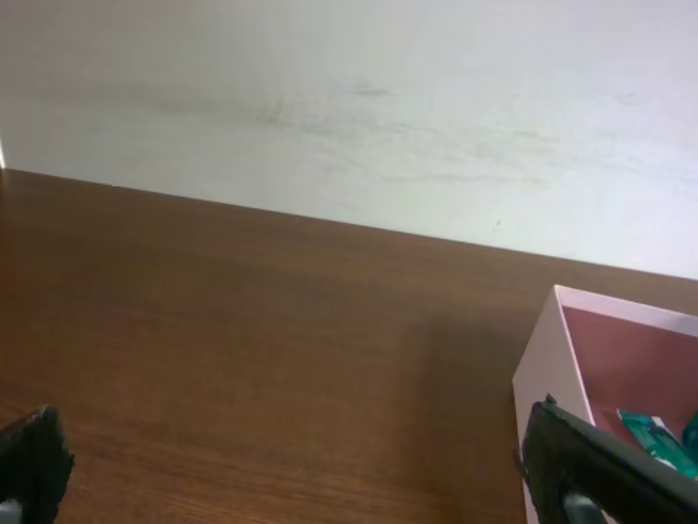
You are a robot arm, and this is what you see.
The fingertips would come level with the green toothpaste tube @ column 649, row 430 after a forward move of 0.18 m.
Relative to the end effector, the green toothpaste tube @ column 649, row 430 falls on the right.
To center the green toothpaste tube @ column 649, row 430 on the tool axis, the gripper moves 0.25 m right and 0.18 m down.
